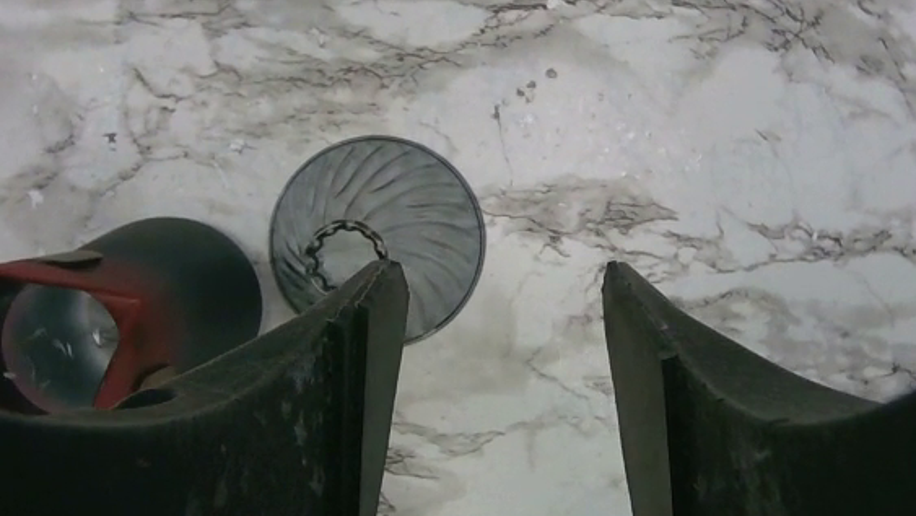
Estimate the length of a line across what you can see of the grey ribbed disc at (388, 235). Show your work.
Physical size ≈ 10.8 cm
Edge pixels: (277, 206), (482, 260)
Size in the image = sqrt((482 - 277)^2 + (260 - 206)^2) = 212 px
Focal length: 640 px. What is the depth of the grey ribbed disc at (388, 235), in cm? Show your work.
Depth = focal length * physical size / size in the image = 640 * 10.8 / 212 = 32.6 cm
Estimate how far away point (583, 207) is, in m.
0.34
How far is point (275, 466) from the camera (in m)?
0.07
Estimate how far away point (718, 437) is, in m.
0.06
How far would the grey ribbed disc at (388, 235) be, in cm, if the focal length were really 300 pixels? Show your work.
Depth = focal length * physical size / size in the image = 300 * 10.8 / 212 = 15.3 cm
